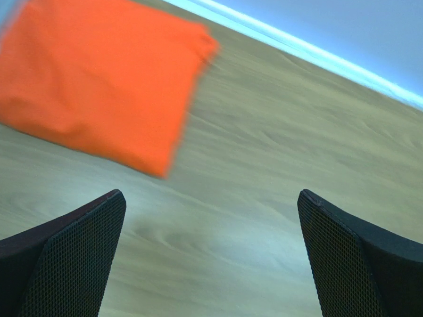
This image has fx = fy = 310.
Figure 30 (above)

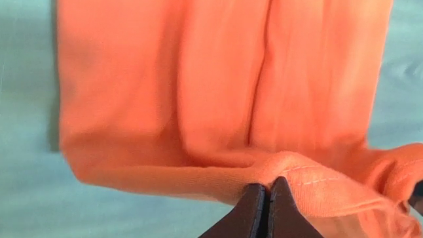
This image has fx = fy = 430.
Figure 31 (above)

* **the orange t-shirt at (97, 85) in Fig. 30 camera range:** 0.37 m
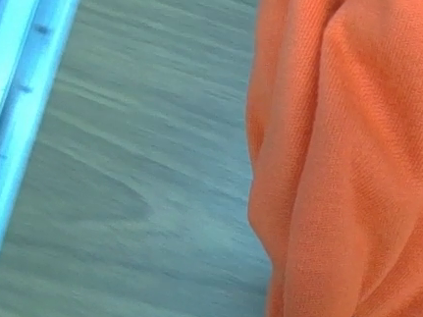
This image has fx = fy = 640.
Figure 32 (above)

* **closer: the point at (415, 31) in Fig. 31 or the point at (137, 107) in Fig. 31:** The point at (137, 107) in Fig. 31
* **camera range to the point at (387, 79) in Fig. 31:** 0.31 m
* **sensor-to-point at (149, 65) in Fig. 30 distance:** 0.39 m
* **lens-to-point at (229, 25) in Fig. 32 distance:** 0.21 m
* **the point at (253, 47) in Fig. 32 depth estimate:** 0.20 m
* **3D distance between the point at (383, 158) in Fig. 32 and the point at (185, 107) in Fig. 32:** 0.08 m
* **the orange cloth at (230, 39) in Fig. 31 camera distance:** 0.23 m
